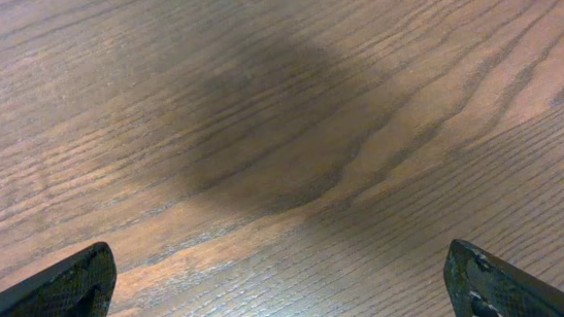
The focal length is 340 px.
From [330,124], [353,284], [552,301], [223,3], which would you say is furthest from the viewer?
[223,3]

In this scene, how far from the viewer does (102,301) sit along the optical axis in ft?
0.294

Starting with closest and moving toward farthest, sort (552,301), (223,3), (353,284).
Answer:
(552,301) → (353,284) → (223,3)

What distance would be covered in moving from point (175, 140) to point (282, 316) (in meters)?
0.123

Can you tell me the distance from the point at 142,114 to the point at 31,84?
8.4 centimetres

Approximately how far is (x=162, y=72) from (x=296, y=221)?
0.133 meters

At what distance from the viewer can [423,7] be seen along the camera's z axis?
0.231m

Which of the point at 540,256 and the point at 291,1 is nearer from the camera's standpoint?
the point at 540,256

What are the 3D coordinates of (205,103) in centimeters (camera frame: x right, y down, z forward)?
(-5.0, -3.6, 21.8)

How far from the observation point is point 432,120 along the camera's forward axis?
21.3 centimetres

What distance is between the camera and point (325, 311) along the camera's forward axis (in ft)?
0.624

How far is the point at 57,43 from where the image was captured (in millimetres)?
229

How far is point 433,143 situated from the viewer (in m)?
0.210

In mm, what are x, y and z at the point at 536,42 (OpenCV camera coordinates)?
(171, -78, 224)

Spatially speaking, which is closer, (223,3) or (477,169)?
(477,169)

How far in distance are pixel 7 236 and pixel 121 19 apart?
0.527 ft

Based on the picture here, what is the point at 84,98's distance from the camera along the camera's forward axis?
8.64 inches

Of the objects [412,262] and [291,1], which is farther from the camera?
[291,1]

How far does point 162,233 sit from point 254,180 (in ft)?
0.208

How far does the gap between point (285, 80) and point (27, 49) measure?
185 millimetres

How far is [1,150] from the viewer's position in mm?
212

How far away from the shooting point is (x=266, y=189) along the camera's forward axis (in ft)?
0.672

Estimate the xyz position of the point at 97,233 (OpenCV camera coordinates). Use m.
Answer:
(-0.112, 0.045, 0.200)
